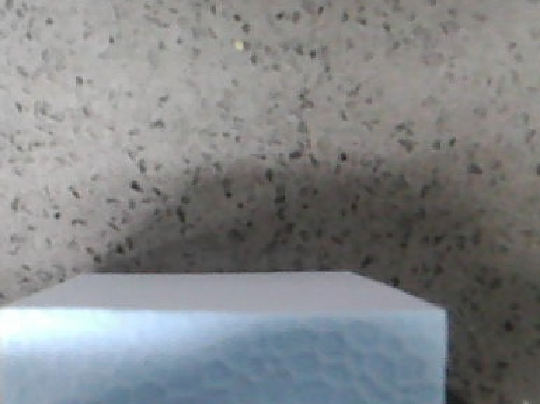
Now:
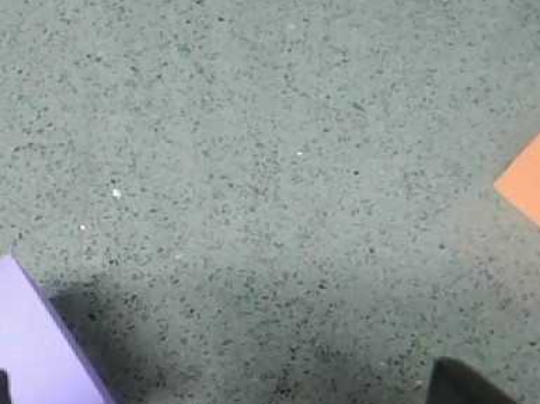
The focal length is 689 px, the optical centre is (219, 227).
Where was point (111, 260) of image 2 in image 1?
out of view
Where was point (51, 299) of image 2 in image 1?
out of view
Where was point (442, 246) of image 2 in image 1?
out of view
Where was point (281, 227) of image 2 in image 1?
out of view
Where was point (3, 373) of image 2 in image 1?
moved
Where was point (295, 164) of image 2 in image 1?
out of view
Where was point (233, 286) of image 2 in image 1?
out of view
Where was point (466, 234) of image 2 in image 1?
out of view
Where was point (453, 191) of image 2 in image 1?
out of view
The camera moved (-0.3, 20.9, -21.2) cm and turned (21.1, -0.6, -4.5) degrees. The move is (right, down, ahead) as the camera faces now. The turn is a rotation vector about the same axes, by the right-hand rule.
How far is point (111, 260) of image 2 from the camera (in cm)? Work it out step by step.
Same point in image 1: out of view, so can't triangulate
Depth by eye ≈ 29.2 cm
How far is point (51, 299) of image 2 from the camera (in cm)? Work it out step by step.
Same point in image 1: out of view, so can't triangulate
Depth by eye ≈ 28.5 cm
